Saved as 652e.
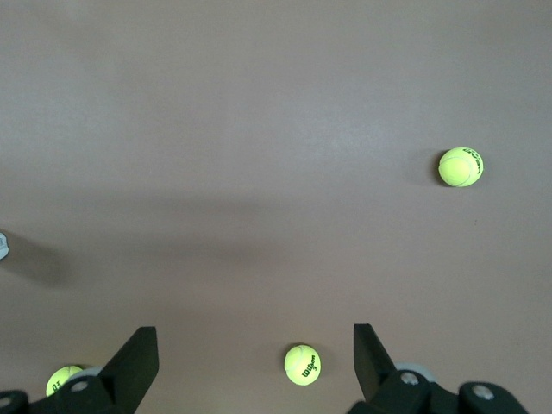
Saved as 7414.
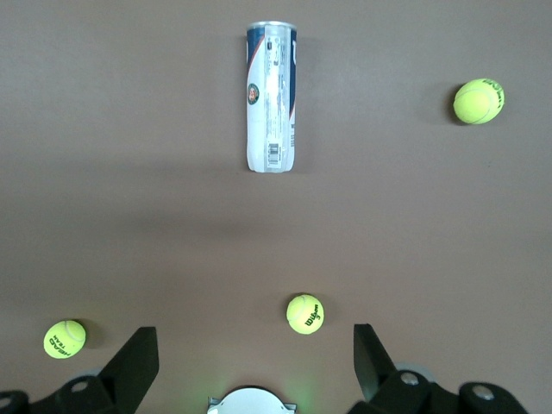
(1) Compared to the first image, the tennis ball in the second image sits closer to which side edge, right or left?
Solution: right
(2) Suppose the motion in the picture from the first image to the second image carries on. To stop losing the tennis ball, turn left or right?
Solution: right
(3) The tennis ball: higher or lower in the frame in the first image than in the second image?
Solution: lower
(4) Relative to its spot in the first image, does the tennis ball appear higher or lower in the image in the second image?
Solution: higher
